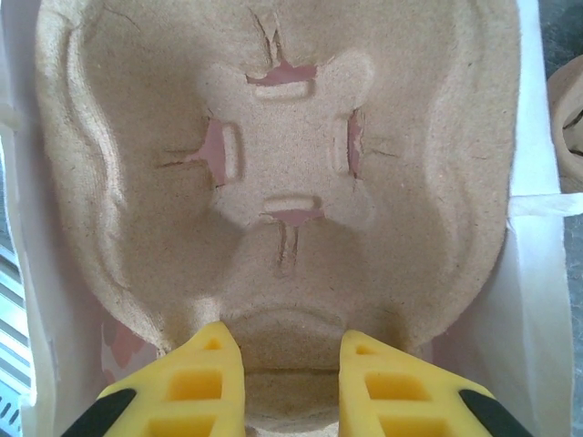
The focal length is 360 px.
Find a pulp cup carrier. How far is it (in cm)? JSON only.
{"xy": [283, 182], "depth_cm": 11.4}
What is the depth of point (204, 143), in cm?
11.3
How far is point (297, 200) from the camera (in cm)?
11.4
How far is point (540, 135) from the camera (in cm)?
8.6
